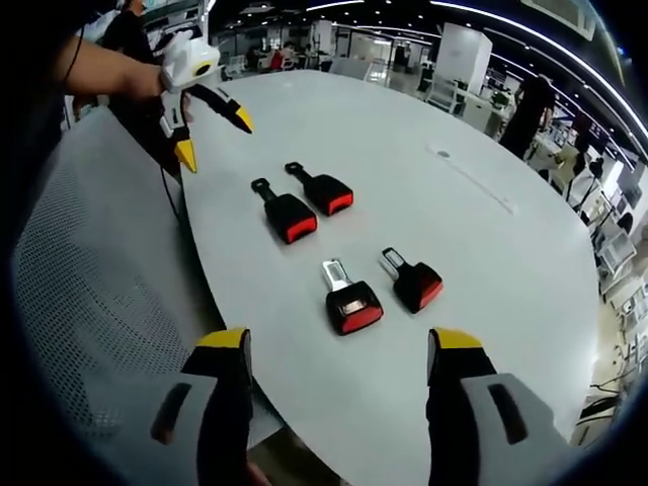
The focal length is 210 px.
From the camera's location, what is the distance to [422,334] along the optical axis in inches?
8.45

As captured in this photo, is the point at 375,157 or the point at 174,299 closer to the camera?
the point at 174,299

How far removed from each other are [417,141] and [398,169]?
0.23 m

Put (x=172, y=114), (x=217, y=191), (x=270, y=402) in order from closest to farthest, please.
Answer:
(x=270, y=402) → (x=172, y=114) → (x=217, y=191)

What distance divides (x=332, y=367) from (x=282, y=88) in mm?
1126

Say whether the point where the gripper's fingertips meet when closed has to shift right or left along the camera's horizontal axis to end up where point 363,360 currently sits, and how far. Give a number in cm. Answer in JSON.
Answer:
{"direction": "right", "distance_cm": 2.9}

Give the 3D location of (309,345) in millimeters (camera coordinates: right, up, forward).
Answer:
(-23, -107, 199)

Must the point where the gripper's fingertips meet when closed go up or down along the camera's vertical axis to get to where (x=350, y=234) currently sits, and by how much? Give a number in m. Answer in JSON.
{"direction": "up", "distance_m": 0.071}

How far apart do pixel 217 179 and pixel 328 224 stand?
0.795ft

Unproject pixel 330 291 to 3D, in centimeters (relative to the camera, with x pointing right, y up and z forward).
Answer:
(-0.2, -5.8, 24.2)

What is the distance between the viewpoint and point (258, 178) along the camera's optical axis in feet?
1.20

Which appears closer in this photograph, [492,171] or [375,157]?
[375,157]

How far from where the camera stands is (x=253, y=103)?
2.223 ft

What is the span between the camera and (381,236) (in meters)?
0.30

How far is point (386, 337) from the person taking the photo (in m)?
0.21

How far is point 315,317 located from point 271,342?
2.15 inches

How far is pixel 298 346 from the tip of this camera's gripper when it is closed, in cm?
9.3

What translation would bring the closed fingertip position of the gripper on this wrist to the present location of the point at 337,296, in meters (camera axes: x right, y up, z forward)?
(0.002, 0.005, 0.091)

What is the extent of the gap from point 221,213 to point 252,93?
83.9 centimetres

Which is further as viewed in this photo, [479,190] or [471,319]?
[479,190]

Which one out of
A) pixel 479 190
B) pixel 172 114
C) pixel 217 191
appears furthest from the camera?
pixel 479 190

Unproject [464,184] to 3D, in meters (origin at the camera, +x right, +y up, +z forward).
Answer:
(0.324, 0.138, 0.442)

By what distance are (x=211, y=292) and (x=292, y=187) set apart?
0.709ft

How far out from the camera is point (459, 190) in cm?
41.9

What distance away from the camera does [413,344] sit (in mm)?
207

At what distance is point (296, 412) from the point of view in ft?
0.50

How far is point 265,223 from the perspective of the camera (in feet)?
0.98
